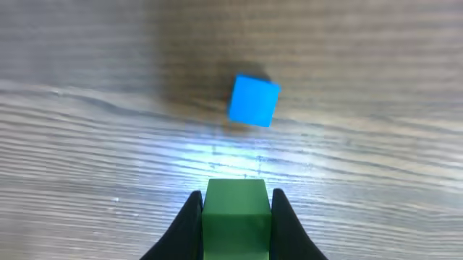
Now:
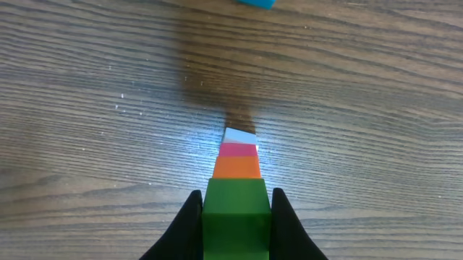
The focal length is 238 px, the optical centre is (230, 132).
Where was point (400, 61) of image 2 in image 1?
[395, 159]
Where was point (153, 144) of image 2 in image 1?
[149, 242]
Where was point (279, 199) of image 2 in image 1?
on the gripper
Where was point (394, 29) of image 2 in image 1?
[388, 131]
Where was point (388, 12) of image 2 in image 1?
[381, 117]
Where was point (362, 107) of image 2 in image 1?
[359, 203]
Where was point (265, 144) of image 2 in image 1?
hidden
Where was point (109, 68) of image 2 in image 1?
[102, 174]
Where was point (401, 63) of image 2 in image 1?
[397, 162]
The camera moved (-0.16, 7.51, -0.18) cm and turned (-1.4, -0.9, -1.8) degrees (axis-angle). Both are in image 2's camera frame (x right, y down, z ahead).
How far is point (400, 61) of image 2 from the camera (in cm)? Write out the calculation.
Same point in image 1: (395, 159)
Lens distortion: small
With the camera's turn undone = (395, 159) rotated by (1.4, 0.9, 1.8) degrees = (399, 159)
Parallax in y = 159 - 61 = 98 px
Pixels from centre = 159 - 132 = 27 px
Depth = (focal length * move down - pixels from centre * move ahead) / parallax = (238 * 7.51 - 27 * (-0.18)) / 98 = (1787.38 - (-4.86)) / 98 = 1792.24 / 98 = 18.3 cm
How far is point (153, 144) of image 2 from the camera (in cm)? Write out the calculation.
Same point in image 1: (149, 242)
Lens distortion: small
With the camera's turn undone = (149, 242) rotated by (1.4, 0.9, 1.8) degrees = (151, 232)
Parallax in y = 232 - 144 = 88 px
Pixels from centre = 232 - 132 = 100 px
Depth = (focal length * move down - pixels from centre * move ahead) / parallax = (238 * 7.51 - 100 * (-0.18)) / 88 = (1787.38 - (-18)) / 88 = 1805.38 / 88 = 20.5 cm
